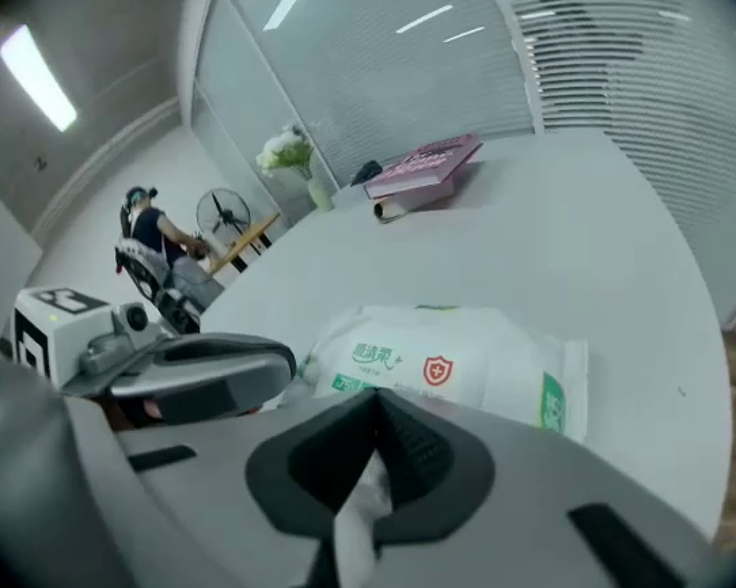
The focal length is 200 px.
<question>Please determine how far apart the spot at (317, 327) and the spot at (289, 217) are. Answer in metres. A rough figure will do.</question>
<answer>2.16 m</answer>
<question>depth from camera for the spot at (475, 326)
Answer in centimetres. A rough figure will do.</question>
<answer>11 cm</answer>
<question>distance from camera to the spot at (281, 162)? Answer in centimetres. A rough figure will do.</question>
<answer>53 cm</answer>
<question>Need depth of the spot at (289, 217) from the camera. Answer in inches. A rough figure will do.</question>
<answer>82 in</answer>
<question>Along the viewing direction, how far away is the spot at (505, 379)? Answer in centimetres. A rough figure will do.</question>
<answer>8 cm</answer>
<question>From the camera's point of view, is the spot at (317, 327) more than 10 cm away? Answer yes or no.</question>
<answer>yes</answer>
